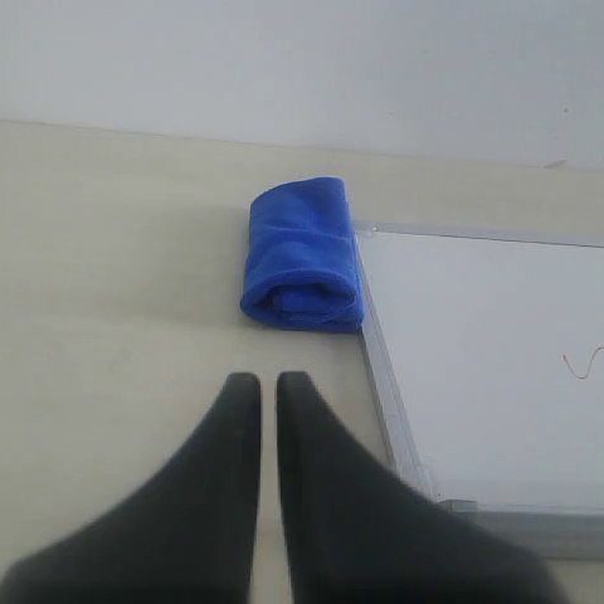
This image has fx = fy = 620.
(1) Does the blue cloth located at x=301, y=257 surpass 200 mm in width? Yes or no?
Solution: no
(2) Checking: how far is the blue cloth located at x=301, y=257 from my camera right now?
Solution: 415 mm
(3) How far from the camera would you say the whiteboard located at x=500, y=352 is?
Solution: 429 mm
